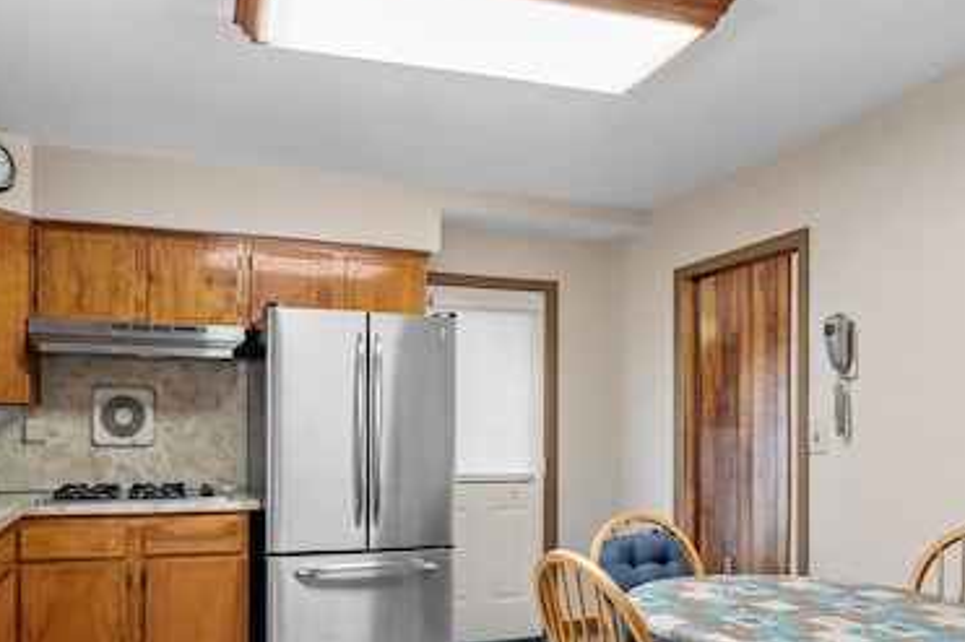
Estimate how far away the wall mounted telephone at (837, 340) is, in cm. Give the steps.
Opposite edges: (839, 313), (841, 375)
Actual size across the line of sight ≈ 25.2 cm
Size in pixels = √((841 − 839)² + (375 − 313)²) = 62 px
Focal length ≈ 750 px
Distance = focal length × actual size ÷ size in pixels = 750 × 25.2 ÷ 62 = 304.8 cm
